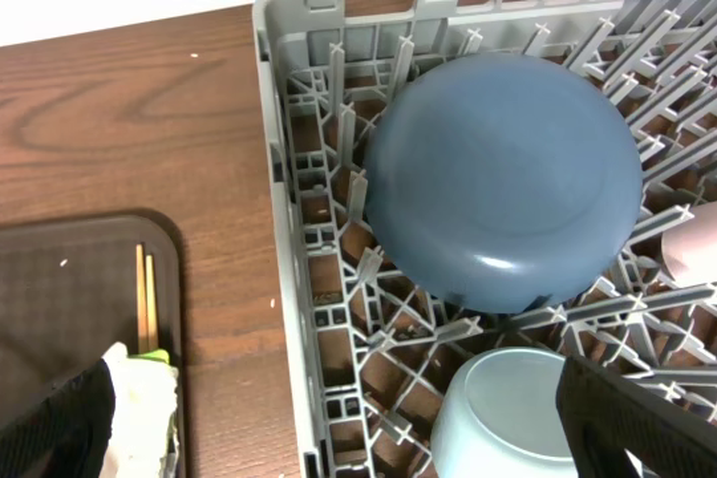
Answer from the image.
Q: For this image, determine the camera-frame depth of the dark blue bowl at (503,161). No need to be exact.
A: 0.28 metres
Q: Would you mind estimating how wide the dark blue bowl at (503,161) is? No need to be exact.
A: 0.18 metres
